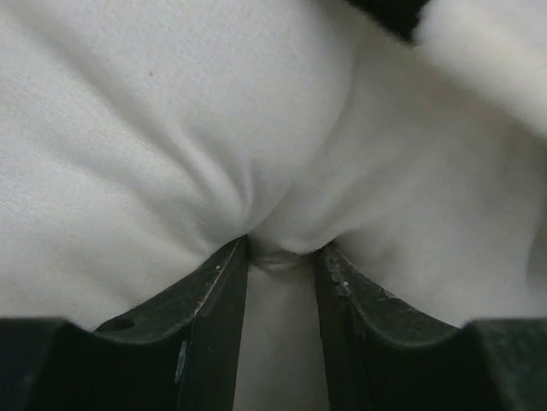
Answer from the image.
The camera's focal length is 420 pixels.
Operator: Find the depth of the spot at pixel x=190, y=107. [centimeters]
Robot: 10.9
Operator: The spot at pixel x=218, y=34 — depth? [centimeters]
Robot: 10.3
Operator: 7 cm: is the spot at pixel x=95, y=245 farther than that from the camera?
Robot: Yep
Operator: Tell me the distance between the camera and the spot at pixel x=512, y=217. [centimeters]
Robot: 13.4
